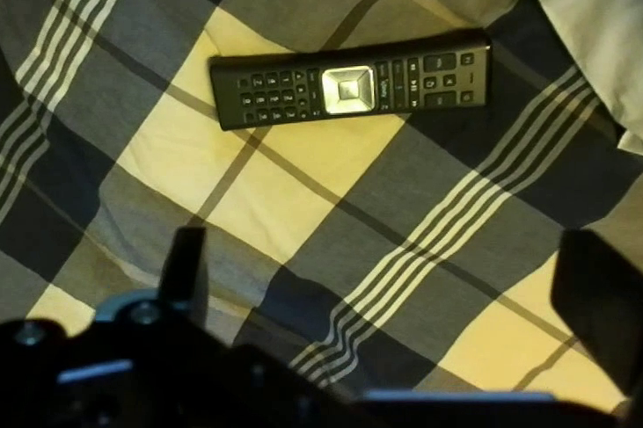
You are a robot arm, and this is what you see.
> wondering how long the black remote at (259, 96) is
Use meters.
0.188 meters
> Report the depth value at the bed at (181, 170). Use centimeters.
49.7 centimeters
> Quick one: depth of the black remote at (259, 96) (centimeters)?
45.1 centimeters
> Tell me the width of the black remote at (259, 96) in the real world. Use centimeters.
4.8 centimeters
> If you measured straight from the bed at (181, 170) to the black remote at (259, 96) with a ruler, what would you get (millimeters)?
91 millimeters
